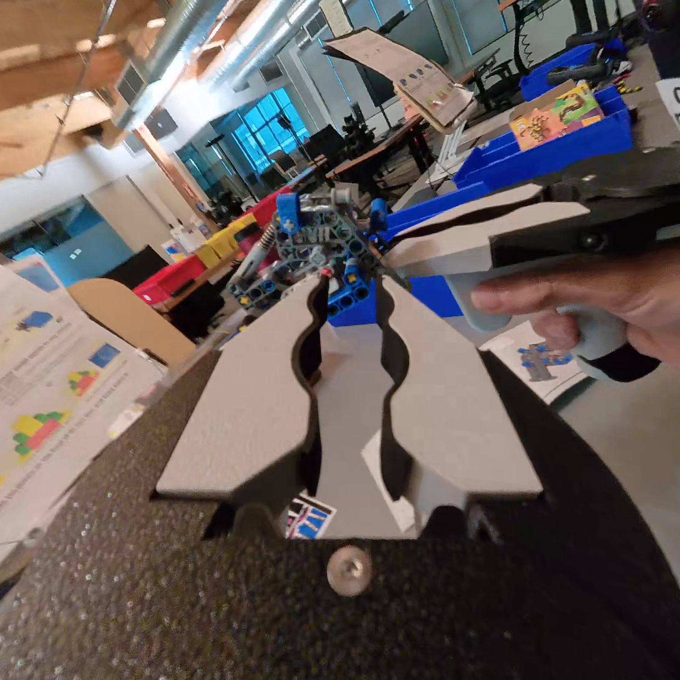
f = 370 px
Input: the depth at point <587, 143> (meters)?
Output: 0.582m
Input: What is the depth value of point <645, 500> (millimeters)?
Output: 231mm
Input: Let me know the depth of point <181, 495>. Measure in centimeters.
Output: 6.6cm
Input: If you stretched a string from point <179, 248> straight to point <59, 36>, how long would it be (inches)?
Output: 132.3in
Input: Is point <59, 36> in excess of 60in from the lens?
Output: yes
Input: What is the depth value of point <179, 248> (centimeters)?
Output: 241.5cm
